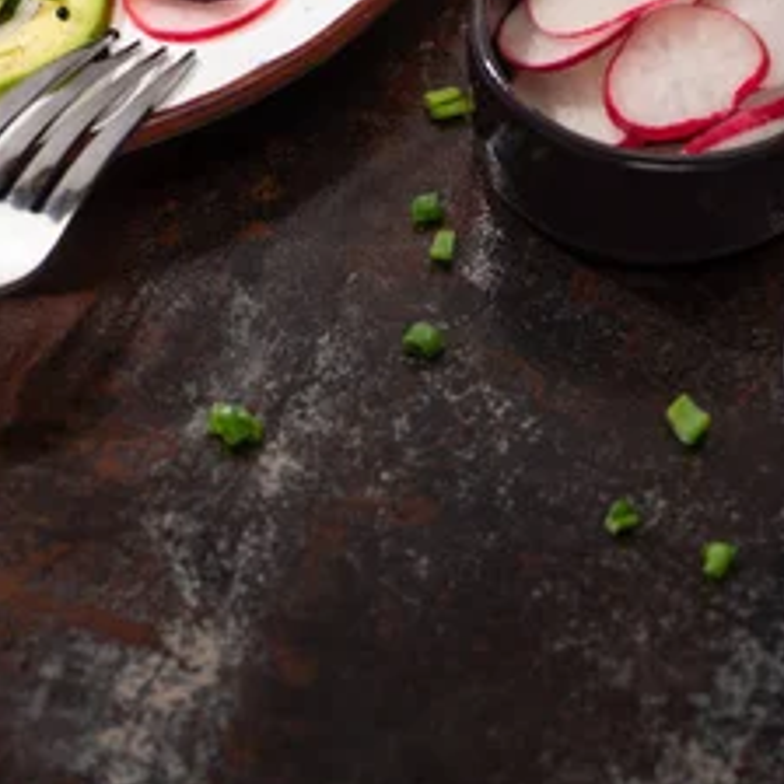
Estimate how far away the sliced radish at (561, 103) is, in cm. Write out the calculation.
Opposite edges: (513, 80), (622, 141)
Actual size ≈ 9.4 cm
Size in the image = sqrt((622 - 513)^2 + (141 - 80)^2) = 125 px
Focal length ≈ 2730 px
Distance = focal length * actual size / size in the image = 2730 * 9.4 / 125 = 205.3 cm
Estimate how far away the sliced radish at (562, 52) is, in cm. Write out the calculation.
Opposite edges: (499, 26), (611, 46)
Actual size ≈ 8.5 cm
Size in the image = sqrt((611 - 499)^2 + (46 - 26)^2) = 114 px
Distance = focal length * actual size / size in the image = 2730 * 8.5 / 114 = 203.6 cm
